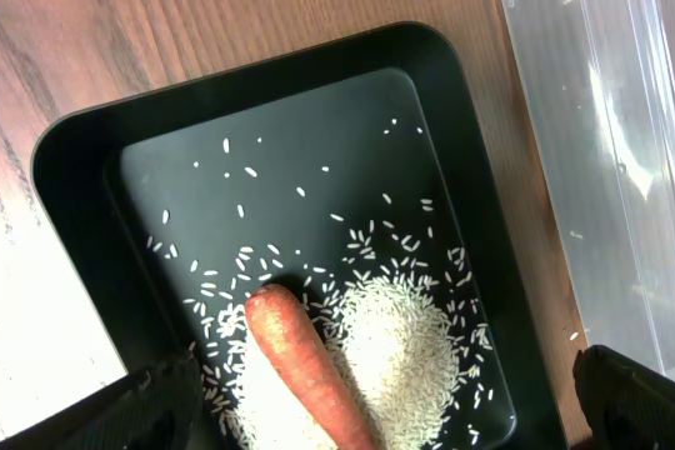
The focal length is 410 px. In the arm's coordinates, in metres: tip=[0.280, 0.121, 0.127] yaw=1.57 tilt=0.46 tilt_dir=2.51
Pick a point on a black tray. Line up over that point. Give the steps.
Black tray: pixel (303, 108)
Where the gripper would land: (315, 264)
Error right in the image ≈ -0.006 m
Error up in the image ≈ 0.084 m
Image right, in the arm's axes = (cos(yaw), sin(yaw)) = (cos(1.57), sin(1.57)) = (0.001, 1.000)
Image up, in the arm's axes = (-sin(yaw), cos(yaw)) = (-1.000, 0.001)
Move = error right · image right + error up · image up = -0.006 · (0.001, 1.000) + 0.084 · (-1.000, 0.001) = (-0.084, -0.006) m
Target = tip + move = (0.280, 0.121) + (-0.084, -0.006) = (0.196, 0.115) m
Distance to move = √((-0.084)² + (-0.006)²) = 0.084 m
Lined up before moving (within 0.02 m)? 0.084 ≥ 0.02, so no
